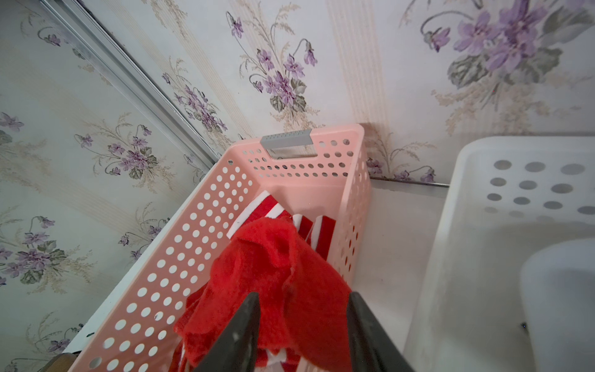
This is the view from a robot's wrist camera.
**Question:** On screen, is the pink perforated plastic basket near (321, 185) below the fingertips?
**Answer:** nope

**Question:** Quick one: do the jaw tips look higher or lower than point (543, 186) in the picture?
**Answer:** lower

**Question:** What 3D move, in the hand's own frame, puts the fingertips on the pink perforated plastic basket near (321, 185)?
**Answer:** right by 3 centimeters; down by 4 centimeters; forward by 20 centimeters

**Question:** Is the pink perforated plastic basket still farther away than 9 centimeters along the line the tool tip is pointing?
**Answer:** yep

